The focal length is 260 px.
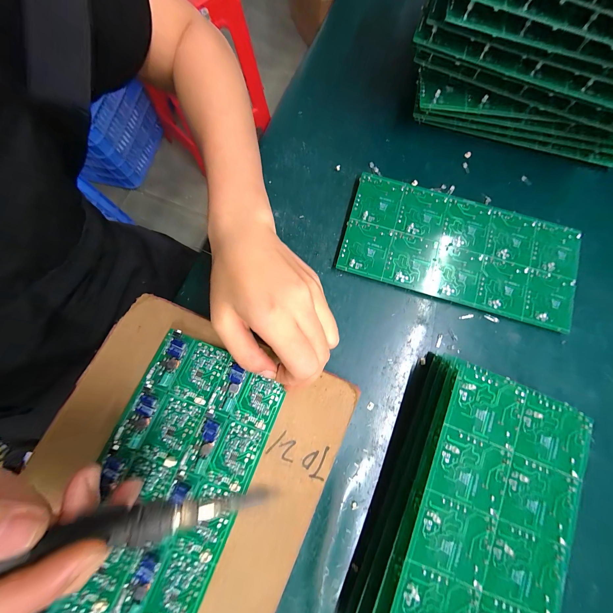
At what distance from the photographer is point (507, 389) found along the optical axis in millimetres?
195

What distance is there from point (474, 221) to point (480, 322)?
101 mm

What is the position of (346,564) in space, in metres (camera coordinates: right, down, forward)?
(0.032, 0.204, 0.206)

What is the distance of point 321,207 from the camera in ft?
0.887

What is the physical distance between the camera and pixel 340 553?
0.206m

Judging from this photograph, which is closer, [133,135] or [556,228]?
[556,228]

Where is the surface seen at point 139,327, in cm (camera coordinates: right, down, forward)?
(-14.3, 1.8, 22.3)

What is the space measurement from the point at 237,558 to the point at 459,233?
0.337m

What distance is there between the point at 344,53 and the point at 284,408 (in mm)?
449

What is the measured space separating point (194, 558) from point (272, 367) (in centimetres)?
14.1

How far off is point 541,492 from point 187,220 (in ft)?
3.760

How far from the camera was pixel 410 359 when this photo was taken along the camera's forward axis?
0.791ft

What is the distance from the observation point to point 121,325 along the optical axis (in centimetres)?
22.2

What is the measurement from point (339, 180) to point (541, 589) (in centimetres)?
36.2

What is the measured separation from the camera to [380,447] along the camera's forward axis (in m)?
0.225

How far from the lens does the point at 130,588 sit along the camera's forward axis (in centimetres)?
17.2

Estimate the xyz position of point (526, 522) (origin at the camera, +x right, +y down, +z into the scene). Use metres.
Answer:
(0.153, 0.150, 0.180)

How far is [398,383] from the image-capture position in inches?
9.32

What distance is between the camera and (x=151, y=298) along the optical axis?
0.749 feet

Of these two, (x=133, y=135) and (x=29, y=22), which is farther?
(x=133, y=135)

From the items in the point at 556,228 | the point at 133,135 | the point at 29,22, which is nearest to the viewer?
the point at 29,22

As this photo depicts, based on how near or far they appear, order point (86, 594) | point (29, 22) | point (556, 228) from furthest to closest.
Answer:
point (556, 228), point (86, 594), point (29, 22)

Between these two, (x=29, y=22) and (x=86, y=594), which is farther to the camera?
(x=86, y=594)
